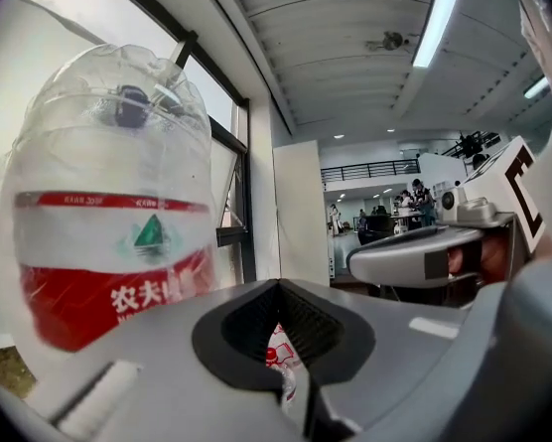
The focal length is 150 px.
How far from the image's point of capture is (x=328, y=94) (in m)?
1.655

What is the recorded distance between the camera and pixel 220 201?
1.294 metres

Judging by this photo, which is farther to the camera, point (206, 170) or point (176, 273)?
point (206, 170)

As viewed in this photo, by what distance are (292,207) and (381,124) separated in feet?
8.324

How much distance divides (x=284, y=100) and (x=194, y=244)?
2208mm

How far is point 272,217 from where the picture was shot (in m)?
1.318

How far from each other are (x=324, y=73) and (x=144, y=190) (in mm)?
2248

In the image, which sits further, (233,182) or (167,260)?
(233,182)

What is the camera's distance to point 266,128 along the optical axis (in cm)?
134.3

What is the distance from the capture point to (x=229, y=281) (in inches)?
53.81

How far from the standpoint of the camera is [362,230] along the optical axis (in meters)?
1.302

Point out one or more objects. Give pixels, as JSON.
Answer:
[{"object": "jug", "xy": [114, 215]}]

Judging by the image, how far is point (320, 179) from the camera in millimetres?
1173

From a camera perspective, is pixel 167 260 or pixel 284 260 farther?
pixel 284 260

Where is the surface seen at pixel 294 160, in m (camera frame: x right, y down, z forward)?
(0.162, -0.536, 1.251)

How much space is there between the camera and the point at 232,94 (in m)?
1.251

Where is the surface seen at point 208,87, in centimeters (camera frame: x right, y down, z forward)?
(-60.3, -115.9, 96.6)

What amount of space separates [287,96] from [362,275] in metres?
2.425
